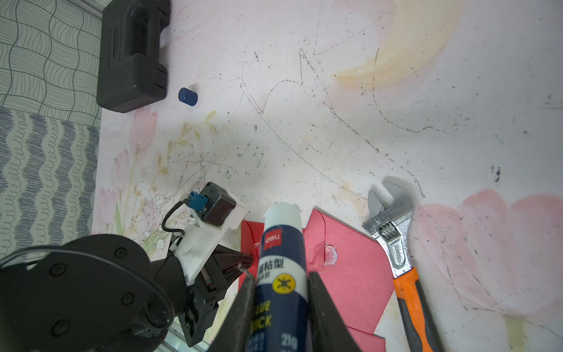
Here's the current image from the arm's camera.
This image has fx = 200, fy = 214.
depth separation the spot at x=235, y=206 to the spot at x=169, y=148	20 centimetres
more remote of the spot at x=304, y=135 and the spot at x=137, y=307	the spot at x=304, y=135
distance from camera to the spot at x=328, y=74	26 centimetres
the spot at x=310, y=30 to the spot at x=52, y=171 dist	75 centimetres
